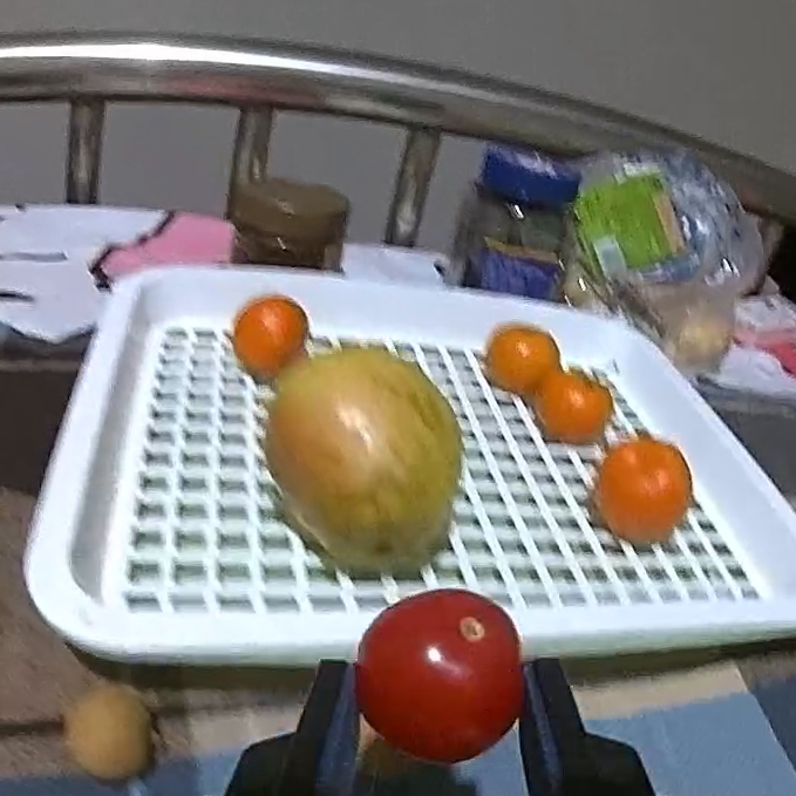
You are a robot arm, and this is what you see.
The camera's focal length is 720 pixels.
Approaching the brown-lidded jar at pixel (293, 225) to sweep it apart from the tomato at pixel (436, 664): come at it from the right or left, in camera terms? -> right
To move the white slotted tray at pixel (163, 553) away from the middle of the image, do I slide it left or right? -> left
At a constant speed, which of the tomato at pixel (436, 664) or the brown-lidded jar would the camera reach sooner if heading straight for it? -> the tomato
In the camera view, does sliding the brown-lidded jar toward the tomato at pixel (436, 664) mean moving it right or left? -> right
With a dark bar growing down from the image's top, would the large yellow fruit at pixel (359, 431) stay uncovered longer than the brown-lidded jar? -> yes
